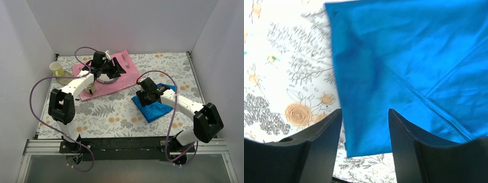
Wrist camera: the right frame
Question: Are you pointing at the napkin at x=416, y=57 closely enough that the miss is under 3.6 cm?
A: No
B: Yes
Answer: A

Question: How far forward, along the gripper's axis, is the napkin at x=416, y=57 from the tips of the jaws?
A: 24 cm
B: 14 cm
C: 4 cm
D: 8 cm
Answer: D

